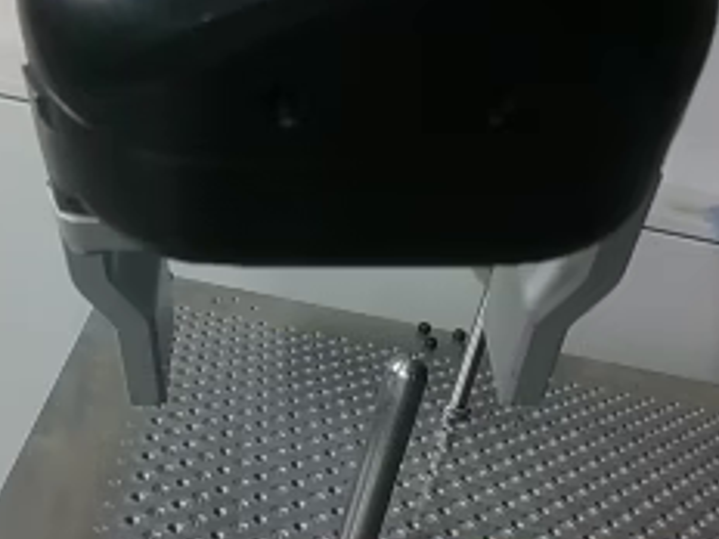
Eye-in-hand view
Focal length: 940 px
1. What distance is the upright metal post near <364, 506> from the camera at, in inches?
around 10.6 inches
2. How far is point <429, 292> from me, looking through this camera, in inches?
around 48.9 inches
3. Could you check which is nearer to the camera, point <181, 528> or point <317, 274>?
point <181, 528>
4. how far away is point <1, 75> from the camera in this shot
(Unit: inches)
around 43.9 inches
